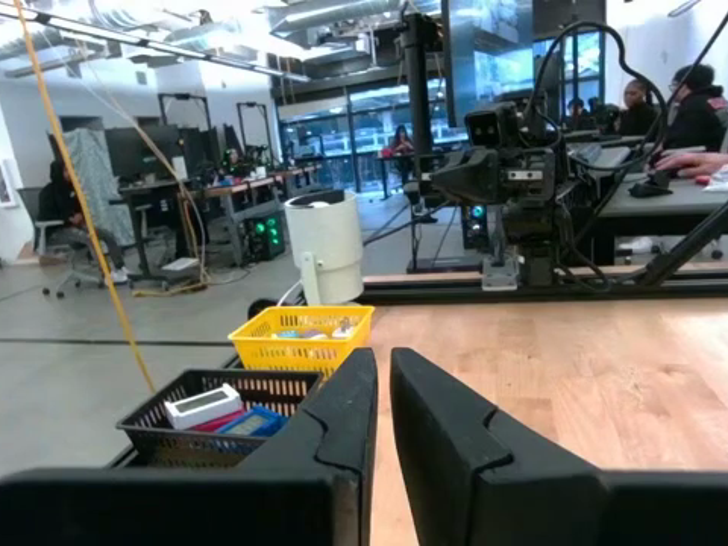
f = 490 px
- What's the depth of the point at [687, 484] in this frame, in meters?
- Roughly 0.036 meters
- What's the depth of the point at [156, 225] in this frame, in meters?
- Roughly 3.912 meters
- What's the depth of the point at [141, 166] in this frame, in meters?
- Roughly 3.782 meters
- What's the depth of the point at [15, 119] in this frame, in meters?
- Roughly 4.525 meters
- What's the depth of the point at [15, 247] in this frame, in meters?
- Roughly 4.743 meters
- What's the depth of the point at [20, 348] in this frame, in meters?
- Roughly 2.882 meters
